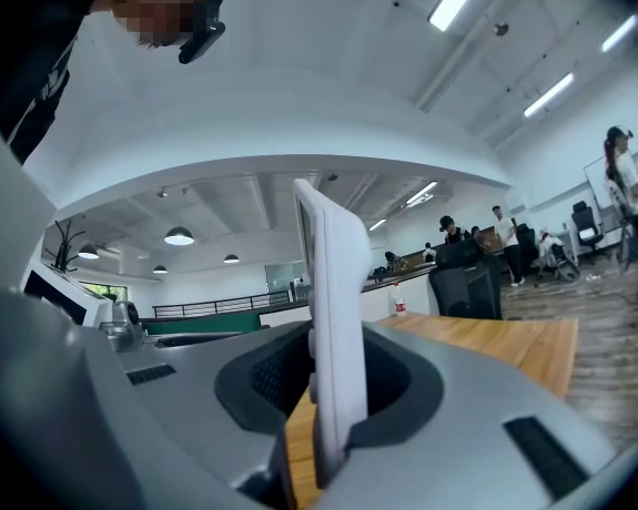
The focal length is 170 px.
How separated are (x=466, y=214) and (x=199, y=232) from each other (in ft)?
26.728

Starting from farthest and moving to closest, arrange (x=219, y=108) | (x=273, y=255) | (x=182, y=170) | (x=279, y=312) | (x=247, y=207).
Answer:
(x=273, y=255), (x=247, y=207), (x=219, y=108), (x=182, y=170), (x=279, y=312)

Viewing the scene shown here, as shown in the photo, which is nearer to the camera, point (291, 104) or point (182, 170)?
point (182, 170)

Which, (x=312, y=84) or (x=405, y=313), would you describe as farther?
(x=312, y=84)

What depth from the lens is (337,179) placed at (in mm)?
3865

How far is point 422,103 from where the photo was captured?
5.604ft

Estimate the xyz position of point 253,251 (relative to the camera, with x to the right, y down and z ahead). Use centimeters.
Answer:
(-233.6, -11.8, 584.3)

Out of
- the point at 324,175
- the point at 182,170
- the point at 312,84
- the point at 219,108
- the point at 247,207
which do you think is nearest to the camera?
the point at 182,170

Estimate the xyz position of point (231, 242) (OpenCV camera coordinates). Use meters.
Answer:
(-3.146, -0.420, 5.704)

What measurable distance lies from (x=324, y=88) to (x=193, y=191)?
3526 millimetres

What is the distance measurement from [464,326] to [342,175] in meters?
3.859

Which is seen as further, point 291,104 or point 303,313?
point 291,104

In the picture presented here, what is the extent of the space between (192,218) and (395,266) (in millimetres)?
5719

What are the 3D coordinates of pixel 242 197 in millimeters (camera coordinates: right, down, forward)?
(-2034, -1473, 4100)

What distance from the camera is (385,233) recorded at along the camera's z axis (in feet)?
19.439

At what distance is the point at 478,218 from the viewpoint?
3.037 m

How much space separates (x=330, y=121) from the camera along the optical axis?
1.399 metres

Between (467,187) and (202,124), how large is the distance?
5.402 metres

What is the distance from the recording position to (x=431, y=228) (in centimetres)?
432.3

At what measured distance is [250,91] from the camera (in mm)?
1310

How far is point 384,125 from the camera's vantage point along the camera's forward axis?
1.549 m

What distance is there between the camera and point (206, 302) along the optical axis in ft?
17.247

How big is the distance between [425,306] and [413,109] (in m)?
2.762
